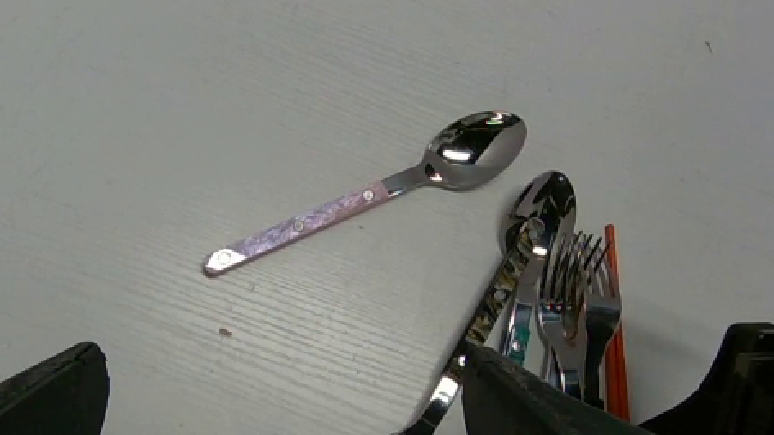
Tell me whether the pink-handled metal spoon seen at (478, 146) sits left of the fingers. Reply YES or NO.

NO

